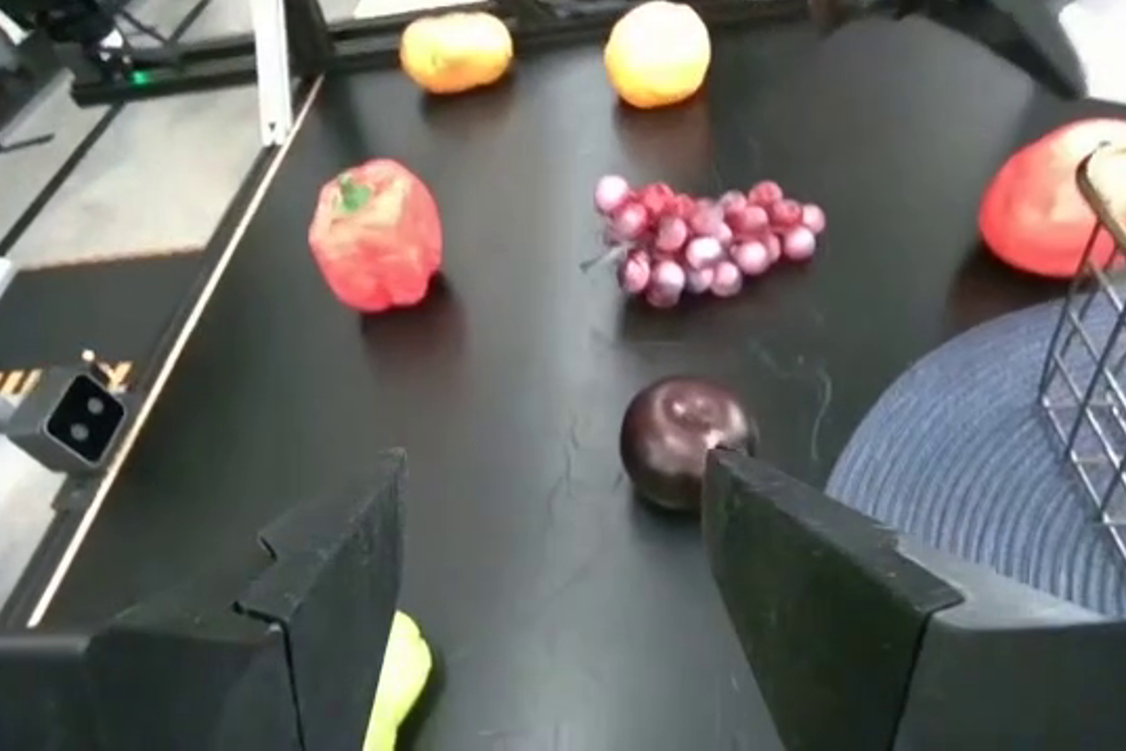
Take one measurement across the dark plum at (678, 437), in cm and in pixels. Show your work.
Physical size ~ 5.8 cm
Edges: (633, 491), (721, 389)
Size in the image = sqrt((721 - 633)**2 + (491 - 389)**2) = 135 px
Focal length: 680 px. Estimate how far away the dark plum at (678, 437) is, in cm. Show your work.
Distance = focal length * physical size / size in the image = 680 * 5.8 / 135 = 29.2 cm
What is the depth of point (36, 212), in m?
2.399
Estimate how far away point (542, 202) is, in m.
0.470
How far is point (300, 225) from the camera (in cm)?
51.0
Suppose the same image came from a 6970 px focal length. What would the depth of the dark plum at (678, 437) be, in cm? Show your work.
Distance = focal length * physical size / size in the image = 6970 * 5.8 / 135 = 299.5 cm
